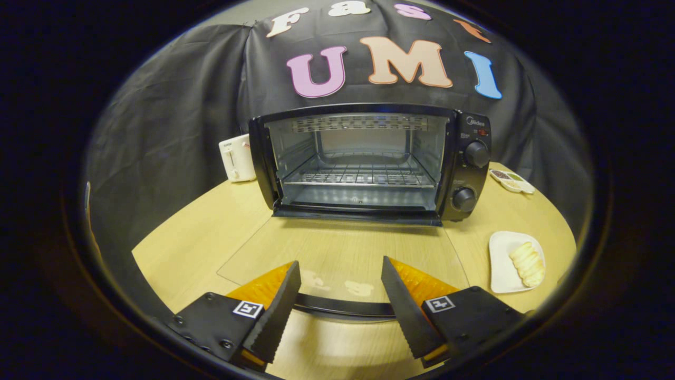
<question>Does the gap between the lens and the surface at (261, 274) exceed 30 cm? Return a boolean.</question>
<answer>false</answer>
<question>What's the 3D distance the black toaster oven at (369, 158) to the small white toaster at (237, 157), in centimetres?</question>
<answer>Straight line: 38.7 cm.</answer>
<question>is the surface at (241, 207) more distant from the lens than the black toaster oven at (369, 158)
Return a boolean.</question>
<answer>false</answer>
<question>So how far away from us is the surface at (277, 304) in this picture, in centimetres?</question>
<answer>Close to 7.5 cm.</answer>
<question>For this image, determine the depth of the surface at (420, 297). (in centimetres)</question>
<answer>Roughly 7.6 cm.</answer>
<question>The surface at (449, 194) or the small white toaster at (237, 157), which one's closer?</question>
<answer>Going with the surface at (449, 194).</answer>
